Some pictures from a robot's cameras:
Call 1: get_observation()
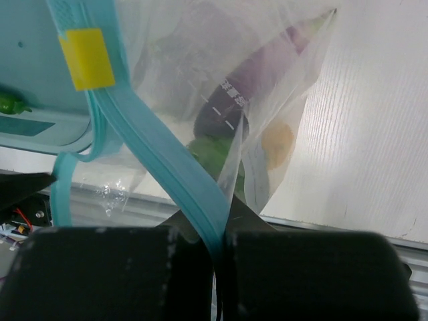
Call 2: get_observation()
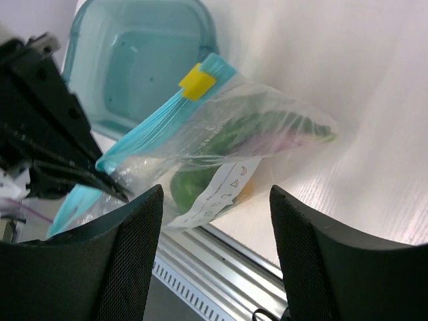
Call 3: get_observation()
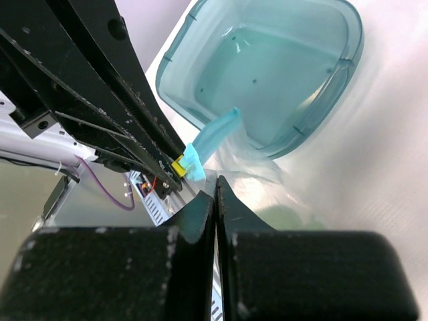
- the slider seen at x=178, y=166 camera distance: 0.137 m
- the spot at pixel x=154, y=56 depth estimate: 0.785 m
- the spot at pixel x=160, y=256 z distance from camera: 0.033 m
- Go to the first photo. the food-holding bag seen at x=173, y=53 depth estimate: 0.356 m
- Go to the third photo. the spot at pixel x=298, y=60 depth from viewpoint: 0.460 m
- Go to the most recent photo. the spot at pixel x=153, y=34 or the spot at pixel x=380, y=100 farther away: the spot at pixel x=153, y=34
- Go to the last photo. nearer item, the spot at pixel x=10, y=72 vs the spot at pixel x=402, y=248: the spot at pixel x=10, y=72
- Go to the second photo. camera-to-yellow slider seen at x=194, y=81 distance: 0.168 m
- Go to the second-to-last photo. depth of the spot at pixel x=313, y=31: 0.377 m
